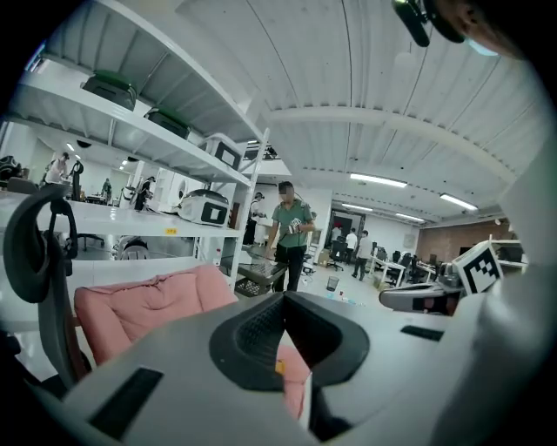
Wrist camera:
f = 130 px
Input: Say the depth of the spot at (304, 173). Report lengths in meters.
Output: Around 3.66 metres.
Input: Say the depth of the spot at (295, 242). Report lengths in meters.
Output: Around 1.63 metres.
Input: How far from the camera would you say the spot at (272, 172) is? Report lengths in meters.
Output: Around 3.84 metres.
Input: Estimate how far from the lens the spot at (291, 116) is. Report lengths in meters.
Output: Around 1.58 metres.
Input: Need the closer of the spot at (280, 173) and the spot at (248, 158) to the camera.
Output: The spot at (280, 173).
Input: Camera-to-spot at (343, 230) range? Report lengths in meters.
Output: Around 4.82 metres.
